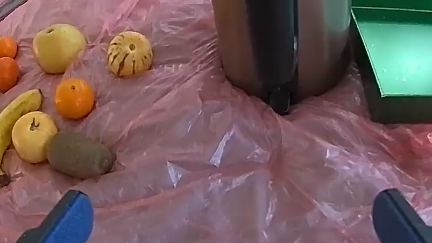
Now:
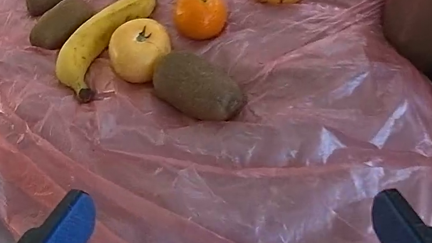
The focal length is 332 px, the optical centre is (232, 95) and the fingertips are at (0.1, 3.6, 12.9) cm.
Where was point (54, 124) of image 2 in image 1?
out of view
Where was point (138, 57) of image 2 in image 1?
[33, 143]
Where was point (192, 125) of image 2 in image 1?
[79, 184]
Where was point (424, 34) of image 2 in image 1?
[246, 66]
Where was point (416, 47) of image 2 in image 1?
[246, 78]
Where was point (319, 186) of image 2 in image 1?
[172, 204]
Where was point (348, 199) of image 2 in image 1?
[196, 208]
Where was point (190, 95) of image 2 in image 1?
[73, 163]
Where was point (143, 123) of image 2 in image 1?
[46, 190]
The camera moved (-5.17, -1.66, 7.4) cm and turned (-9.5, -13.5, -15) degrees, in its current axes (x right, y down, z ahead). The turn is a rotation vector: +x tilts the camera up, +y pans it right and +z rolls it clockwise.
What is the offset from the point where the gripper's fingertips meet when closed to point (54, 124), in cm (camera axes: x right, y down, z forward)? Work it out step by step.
Same point in image 1: out of view, so can't triangulate
Depth by eye ≈ 21.8 cm
Right of the camera ≈ -13.1 cm
Down from the camera ≈ 2.1 cm
From the fingertips = (right, down, depth) - fingertips = (-13.1, 2.1, 21.8) - (0.1, 3.6, 12.9) = (-13.2, -1.5, 8.9) cm
If I closed now, would that point be between the fingertips? no
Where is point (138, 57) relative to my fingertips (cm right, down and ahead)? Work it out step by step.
Same point in image 1: (33, 143)
Lens distortion: too large to triangulate
Depth by eye ≈ 24.5 cm
Right of the camera ≈ -7.2 cm
Down from the camera ≈ -2.9 cm
From the fingertips = (right, down, depth) - fingertips = (-7.2, -2.9, 24.5) - (0.1, 3.6, 12.9) = (-7.3, -6.5, 11.6) cm
If I closed now, would that point be between the fingertips? no
